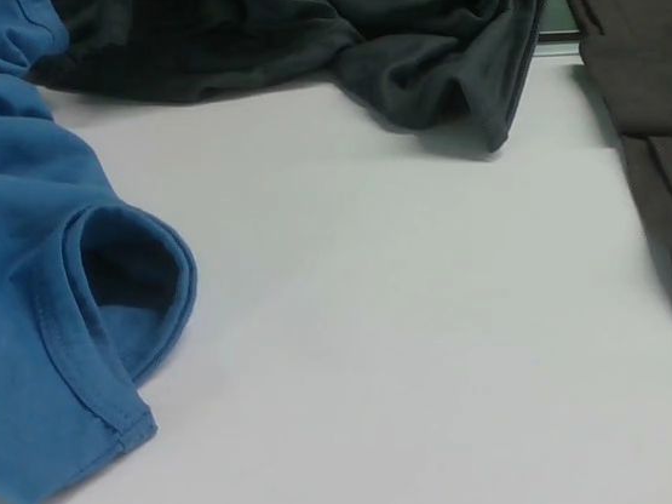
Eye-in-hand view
[request] Along the viewing direction, how far away is the spot at 193,491?
[reply] 318 mm
[request] Distance of the spot at 236,411 from camera < 200 mm?
[reply] no
[request] Work out which of the spot at 635,155 and the spot at 141,238 is closer to the camera.
[reply] the spot at 141,238
[request] Need depth of the spot at 218,39 from the camera.
[reply] 508 mm
[request] Could you work out the distance between the spot at 29,480 and the spot at 236,411?
[reply] 66 mm
